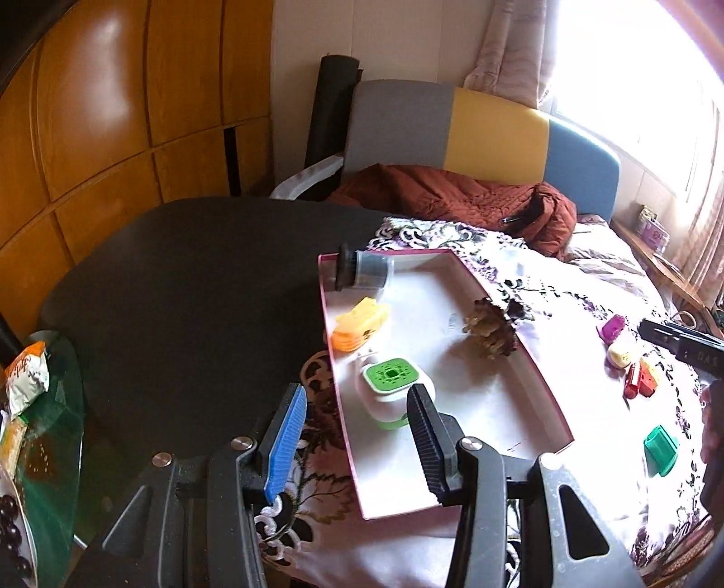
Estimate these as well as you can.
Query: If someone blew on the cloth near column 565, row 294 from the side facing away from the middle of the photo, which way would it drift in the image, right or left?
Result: left
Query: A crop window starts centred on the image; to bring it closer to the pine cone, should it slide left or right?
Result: right
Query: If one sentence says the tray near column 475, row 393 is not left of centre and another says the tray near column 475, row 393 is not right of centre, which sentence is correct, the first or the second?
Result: the first
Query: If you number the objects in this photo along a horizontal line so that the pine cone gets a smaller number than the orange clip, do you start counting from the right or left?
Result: right
